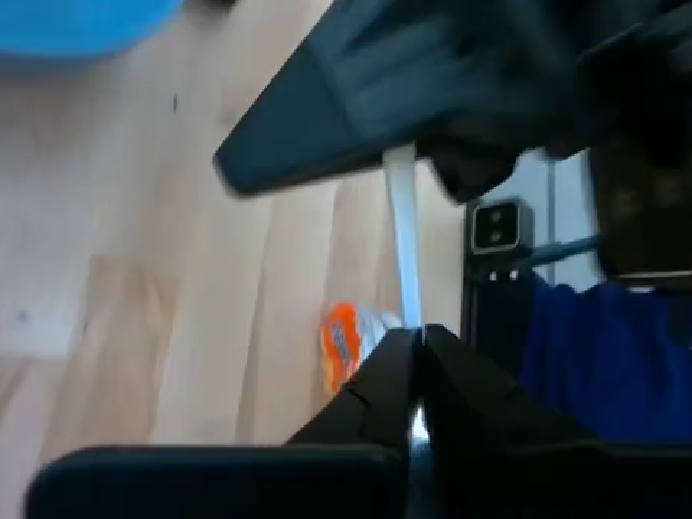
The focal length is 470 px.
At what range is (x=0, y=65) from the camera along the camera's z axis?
0.17 m

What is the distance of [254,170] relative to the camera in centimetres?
10.9

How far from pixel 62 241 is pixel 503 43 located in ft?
0.67

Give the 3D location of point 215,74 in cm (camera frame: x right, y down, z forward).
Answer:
(-7.6, -10.8, 27.7)

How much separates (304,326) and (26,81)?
185 mm

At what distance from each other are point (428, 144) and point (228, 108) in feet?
0.62

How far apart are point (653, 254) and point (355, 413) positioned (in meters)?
0.10

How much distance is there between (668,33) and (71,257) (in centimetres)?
23.3

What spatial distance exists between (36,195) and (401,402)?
0.21 metres

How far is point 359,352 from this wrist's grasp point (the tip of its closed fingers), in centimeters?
16.1

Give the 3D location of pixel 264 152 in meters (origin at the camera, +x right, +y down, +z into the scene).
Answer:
(-0.019, -0.025, 0.109)

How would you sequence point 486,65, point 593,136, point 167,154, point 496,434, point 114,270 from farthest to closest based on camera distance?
point 167,154, point 114,270, point 593,136, point 486,65, point 496,434

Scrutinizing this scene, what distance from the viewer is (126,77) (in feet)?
0.80

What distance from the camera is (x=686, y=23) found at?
9.2cm

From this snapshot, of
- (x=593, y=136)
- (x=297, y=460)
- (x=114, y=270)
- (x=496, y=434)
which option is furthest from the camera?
(x=114, y=270)

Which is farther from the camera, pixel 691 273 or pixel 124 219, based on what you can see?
pixel 124 219

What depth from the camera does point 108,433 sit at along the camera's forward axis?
21.6cm

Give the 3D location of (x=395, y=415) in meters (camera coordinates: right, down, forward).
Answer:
(0.007, 0.022, 0.065)

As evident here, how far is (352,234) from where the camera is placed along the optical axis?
326 mm

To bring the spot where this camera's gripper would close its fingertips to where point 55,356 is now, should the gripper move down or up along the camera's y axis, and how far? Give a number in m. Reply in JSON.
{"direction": "down", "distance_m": 0.022}

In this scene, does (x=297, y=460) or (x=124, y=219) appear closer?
(x=297, y=460)

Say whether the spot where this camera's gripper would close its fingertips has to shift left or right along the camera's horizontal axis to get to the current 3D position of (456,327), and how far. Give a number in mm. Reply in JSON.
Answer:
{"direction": "right", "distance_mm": 76}

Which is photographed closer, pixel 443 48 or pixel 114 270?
pixel 443 48

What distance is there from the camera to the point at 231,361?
25.7cm

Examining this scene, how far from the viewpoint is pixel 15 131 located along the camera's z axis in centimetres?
21.1

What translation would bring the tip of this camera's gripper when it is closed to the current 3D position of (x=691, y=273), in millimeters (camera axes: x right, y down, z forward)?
(69, -17, 1)

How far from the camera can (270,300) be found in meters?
0.28
